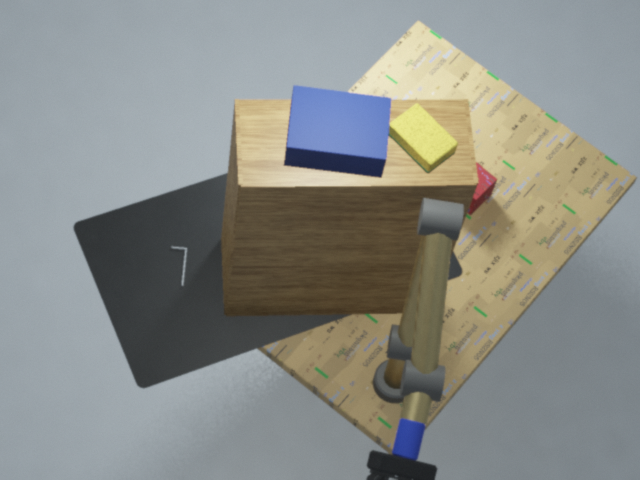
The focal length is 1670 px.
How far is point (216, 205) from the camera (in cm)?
334.2
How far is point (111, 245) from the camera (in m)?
3.28
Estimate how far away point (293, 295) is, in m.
3.17
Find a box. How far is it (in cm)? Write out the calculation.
Position in the image: (338, 131)
Edge pixels: (288, 125), (387, 137)
Size in the image = √((387 − 288)² + (137 − 125)²) = 100 px
Physical size ≈ 16.6 cm
Depth = focal length × physical size / size in the image = 1670 × 16.6 / 100 = 277.2 cm
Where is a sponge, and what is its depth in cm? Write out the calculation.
Position in the image: (422, 138)
Edge pixels: (400, 116), (445, 160)
Size in the image = √((445 − 400)² + (160 − 116)²) = 63 px
Physical size ≈ 10.8 cm
Depth = focal length × physical size / size in the image = 1670 × 10.8 / 63 = 286.3 cm
